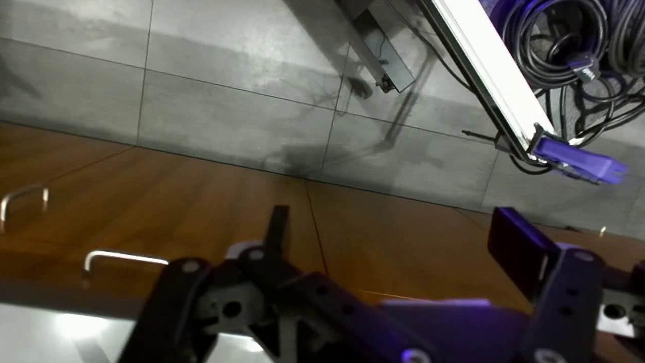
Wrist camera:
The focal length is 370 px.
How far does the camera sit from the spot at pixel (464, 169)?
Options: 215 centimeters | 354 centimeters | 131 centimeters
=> 131 centimeters
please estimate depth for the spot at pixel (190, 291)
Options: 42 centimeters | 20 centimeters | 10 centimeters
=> 10 centimeters
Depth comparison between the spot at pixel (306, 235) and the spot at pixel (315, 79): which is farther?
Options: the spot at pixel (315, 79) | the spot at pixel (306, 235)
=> the spot at pixel (315, 79)
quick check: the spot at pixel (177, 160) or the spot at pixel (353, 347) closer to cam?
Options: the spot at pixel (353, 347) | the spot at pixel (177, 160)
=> the spot at pixel (353, 347)
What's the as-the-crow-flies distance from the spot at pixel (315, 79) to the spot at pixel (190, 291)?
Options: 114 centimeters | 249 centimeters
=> 114 centimeters
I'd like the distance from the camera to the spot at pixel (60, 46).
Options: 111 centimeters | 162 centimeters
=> 111 centimeters
